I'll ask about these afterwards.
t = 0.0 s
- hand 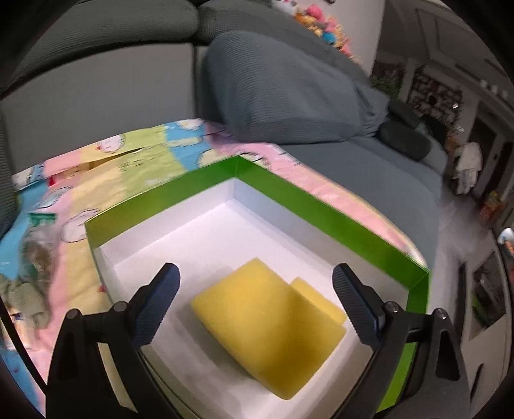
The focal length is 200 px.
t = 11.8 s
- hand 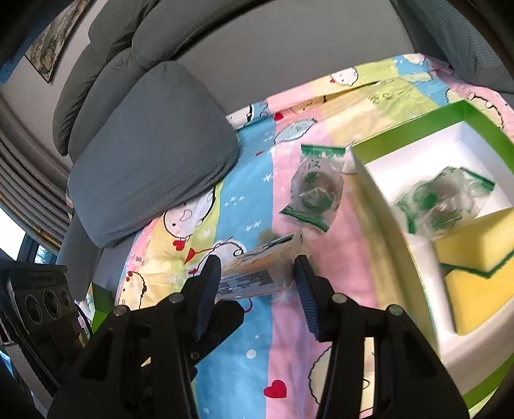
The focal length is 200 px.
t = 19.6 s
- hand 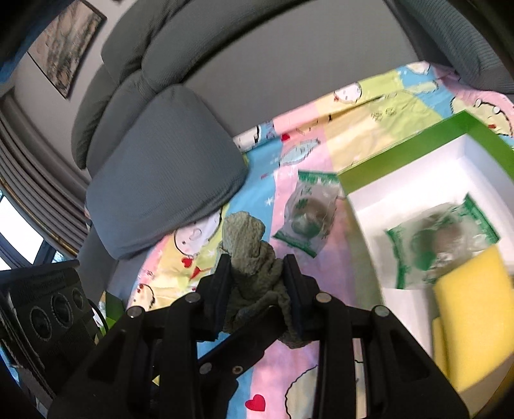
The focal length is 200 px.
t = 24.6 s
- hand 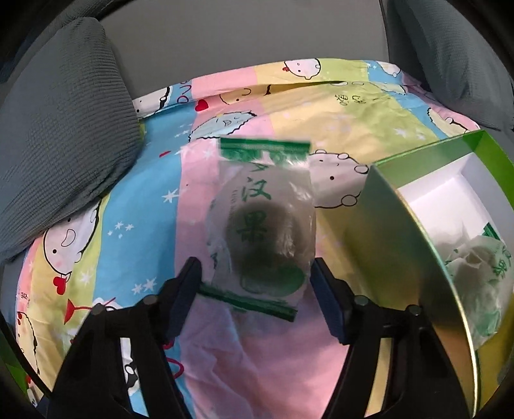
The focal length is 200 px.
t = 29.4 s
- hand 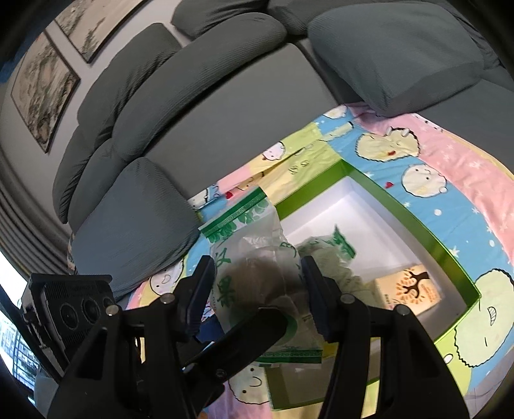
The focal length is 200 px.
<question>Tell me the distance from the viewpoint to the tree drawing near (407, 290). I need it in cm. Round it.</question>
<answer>About 13 centimeters</answer>
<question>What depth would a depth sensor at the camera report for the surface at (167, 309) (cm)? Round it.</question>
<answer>About 7 centimeters</answer>
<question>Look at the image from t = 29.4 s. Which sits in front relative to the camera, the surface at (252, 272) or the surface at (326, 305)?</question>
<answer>The surface at (326, 305)</answer>
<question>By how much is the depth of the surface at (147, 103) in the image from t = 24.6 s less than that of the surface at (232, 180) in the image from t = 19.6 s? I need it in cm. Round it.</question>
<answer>14 centimeters</answer>
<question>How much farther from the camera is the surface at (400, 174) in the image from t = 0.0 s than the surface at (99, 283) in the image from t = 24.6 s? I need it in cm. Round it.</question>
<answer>47 centimeters</answer>
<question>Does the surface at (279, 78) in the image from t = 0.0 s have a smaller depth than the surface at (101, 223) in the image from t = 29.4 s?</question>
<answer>Yes</answer>
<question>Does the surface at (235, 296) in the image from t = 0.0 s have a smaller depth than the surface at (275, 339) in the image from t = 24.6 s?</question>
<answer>No</answer>
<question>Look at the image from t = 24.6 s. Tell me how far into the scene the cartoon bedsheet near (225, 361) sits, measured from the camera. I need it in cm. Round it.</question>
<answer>About 10 centimeters</answer>
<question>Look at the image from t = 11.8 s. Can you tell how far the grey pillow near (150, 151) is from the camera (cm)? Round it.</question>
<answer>About 37 centimeters</answer>
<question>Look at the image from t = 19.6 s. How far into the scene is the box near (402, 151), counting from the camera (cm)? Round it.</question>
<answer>About 16 centimeters</answer>
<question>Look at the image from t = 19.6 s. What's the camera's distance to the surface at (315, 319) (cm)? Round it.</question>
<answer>About 7 centimeters</answer>
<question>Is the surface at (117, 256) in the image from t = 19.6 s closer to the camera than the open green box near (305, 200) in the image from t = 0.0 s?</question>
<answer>No</answer>
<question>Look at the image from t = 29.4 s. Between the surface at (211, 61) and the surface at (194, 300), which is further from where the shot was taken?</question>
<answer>The surface at (211, 61)</answer>
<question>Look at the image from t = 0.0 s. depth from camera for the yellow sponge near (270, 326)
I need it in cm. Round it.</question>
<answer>About 12 centimeters</answer>
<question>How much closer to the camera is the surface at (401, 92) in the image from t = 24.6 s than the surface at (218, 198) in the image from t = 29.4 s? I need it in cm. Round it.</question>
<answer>38 centimeters</answer>
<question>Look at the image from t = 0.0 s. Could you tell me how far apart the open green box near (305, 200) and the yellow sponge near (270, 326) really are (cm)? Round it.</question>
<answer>About 14 centimeters</answer>
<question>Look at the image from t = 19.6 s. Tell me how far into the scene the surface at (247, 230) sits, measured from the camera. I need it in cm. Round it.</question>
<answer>About 12 centimeters</answer>
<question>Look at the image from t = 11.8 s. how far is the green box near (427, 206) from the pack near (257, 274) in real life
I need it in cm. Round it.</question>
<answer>About 15 centimeters</answer>
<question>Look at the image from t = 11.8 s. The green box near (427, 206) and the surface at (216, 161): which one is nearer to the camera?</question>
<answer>The green box near (427, 206)</answer>
